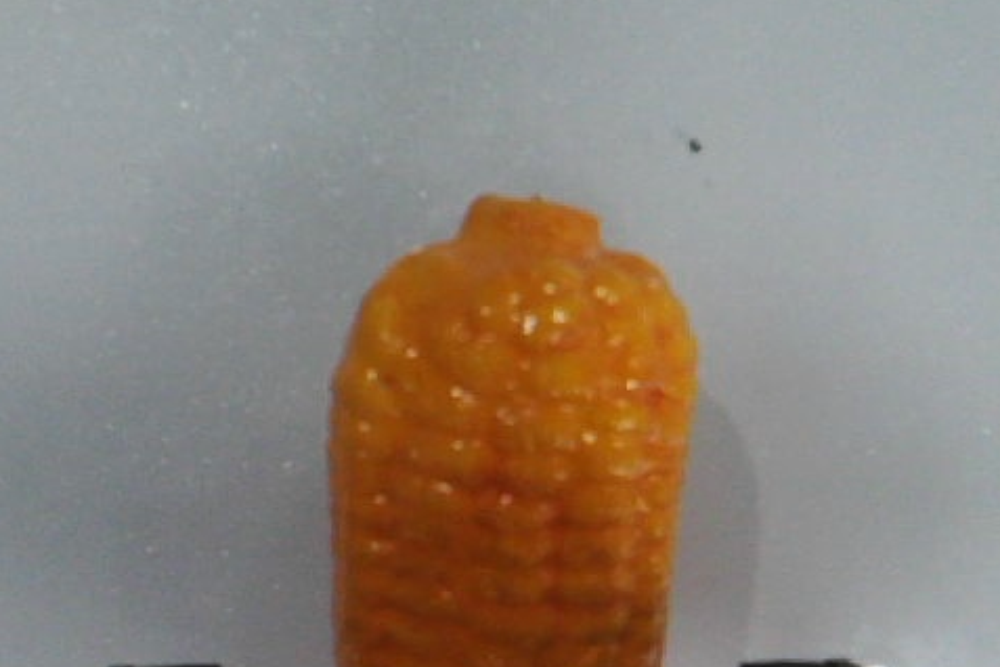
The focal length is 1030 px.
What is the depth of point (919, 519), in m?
0.151
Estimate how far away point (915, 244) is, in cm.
14.8
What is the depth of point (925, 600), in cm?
15.2
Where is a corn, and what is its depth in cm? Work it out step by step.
Location: (516, 376)
Edges: (336, 590), (664, 609)
Apparent size = sqrt((664 - 336)^2 + (609 - 590)^2) = 329 px
Physical size: about 3.9 cm
Depth = focal length * physical size / apparent size = 1030 * 3.9 / 329 = 12.2 cm
